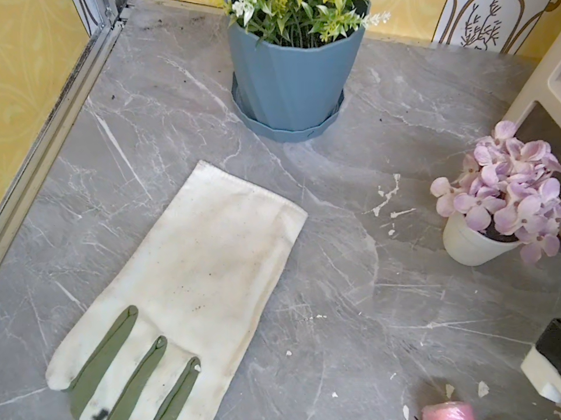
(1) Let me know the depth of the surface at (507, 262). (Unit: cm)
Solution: 38.5 centimeters.
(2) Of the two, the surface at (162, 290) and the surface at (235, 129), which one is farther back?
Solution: The surface at (235, 129).
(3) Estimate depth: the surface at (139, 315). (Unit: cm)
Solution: 33.1 centimeters.
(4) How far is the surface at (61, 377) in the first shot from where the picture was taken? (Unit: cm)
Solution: 30.3 centimeters.
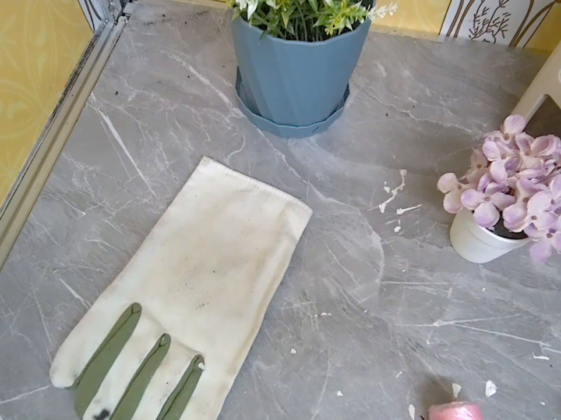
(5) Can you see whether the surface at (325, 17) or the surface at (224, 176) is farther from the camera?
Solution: The surface at (224, 176).
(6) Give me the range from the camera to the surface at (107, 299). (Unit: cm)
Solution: 33.6 centimeters.
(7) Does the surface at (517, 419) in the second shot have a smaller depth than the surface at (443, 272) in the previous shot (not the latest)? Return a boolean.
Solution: True
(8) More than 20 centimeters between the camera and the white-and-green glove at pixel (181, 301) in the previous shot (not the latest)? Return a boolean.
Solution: True
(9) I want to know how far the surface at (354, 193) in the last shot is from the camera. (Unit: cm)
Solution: 41.4 centimeters.
